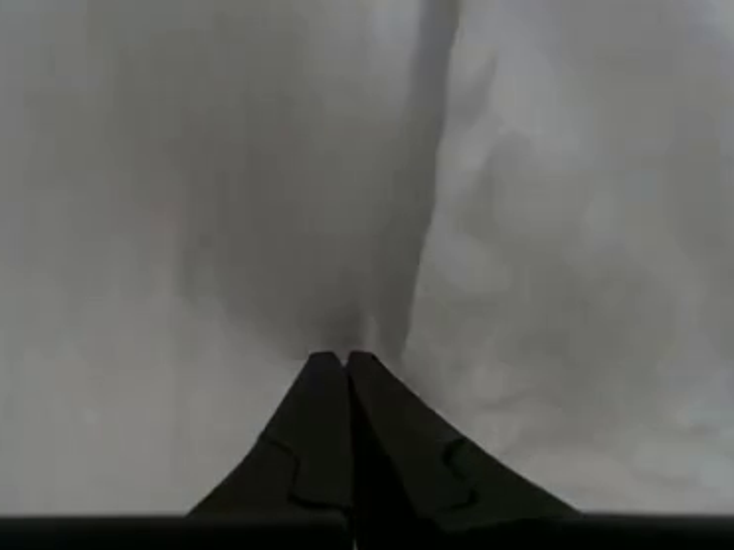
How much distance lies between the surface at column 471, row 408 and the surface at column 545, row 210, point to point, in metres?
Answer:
0.040 metres.
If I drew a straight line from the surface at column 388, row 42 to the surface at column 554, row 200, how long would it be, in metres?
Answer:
0.037 metres.
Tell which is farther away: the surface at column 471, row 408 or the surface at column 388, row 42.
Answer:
The surface at column 471, row 408.
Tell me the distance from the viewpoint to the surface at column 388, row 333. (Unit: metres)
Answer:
0.115 metres.
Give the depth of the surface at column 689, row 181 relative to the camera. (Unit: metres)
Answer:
0.111 metres.
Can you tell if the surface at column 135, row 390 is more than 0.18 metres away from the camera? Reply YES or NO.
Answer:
NO.
